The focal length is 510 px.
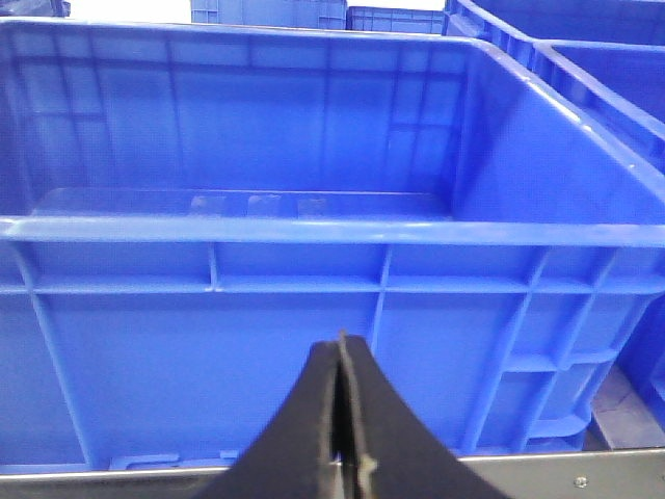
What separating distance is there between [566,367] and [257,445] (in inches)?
8.28

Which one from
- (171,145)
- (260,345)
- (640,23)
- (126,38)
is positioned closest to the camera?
(260,345)

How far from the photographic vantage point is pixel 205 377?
0.240 m

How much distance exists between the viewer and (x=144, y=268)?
197 mm

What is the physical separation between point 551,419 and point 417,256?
15.0 centimetres

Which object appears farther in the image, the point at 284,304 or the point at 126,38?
the point at 126,38

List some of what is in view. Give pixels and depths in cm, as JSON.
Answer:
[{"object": "box", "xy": [311, 232], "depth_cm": 19.1}]

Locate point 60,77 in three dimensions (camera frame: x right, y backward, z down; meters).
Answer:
(-0.232, -0.431, -0.135)

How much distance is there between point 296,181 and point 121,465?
30.1 centimetres

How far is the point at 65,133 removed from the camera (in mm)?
459

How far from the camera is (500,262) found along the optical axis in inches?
8.17

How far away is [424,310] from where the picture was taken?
0.727ft

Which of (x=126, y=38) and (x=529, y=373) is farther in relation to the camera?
(x=126, y=38)

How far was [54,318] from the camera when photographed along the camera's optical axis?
20.9 centimetres

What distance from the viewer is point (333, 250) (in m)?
0.197

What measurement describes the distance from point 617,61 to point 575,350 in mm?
331

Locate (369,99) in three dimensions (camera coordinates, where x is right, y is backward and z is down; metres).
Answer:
(0.030, -0.460, -0.126)

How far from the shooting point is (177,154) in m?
0.476
